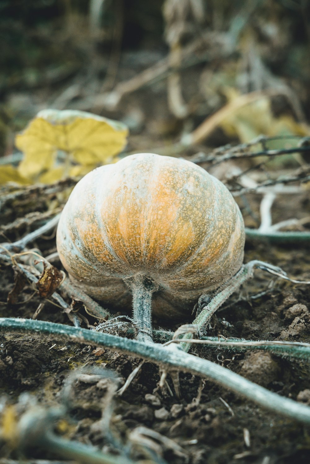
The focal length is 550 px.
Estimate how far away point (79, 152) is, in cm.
101.1
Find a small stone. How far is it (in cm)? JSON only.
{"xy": [259, 368], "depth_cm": 62.0}
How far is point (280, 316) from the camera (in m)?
0.749
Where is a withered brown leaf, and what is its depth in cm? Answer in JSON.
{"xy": [49, 280], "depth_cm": 70.3}
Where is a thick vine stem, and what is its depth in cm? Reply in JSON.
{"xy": [228, 293], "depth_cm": 69.7}
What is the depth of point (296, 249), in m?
1.002
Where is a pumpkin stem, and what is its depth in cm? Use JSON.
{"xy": [142, 303], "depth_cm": 68.5}
